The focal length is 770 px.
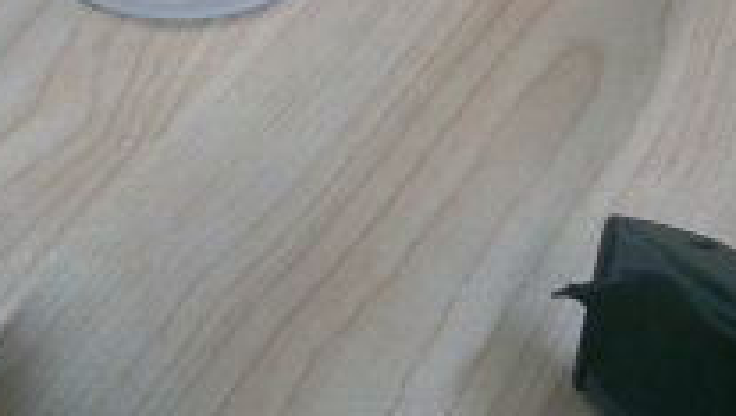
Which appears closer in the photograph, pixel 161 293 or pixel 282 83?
pixel 161 293

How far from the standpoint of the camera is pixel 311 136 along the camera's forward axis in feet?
0.387

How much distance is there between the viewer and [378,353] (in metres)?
0.103

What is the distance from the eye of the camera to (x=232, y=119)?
117 millimetres

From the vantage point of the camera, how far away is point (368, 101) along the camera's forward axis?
12.3cm

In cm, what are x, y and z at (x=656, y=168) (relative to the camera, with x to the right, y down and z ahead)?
(4.2, -0.5, 12.5)

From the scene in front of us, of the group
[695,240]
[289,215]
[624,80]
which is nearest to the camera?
[695,240]

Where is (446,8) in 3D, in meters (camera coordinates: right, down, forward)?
(0.012, -0.033, 0.135)

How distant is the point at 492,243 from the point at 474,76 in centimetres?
2.9

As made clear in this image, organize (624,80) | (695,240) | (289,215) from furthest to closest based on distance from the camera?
(624,80)
(289,215)
(695,240)

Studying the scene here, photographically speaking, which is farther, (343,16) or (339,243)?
(343,16)

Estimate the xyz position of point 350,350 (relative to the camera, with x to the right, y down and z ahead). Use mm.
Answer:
(-3, 19, 103)

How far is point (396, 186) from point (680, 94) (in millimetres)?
49

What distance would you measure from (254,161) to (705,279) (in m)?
0.061

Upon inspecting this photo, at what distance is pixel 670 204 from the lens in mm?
123

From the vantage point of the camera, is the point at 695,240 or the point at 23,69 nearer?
the point at 695,240

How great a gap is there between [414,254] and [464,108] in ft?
0.089

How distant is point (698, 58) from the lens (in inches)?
5.43

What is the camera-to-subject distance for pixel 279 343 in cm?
10.1

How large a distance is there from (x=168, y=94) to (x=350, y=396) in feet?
0.177

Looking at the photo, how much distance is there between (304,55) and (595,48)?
0.047 meters

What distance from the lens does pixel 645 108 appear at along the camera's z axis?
0.131 meters

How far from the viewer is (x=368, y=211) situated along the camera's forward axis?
113mm
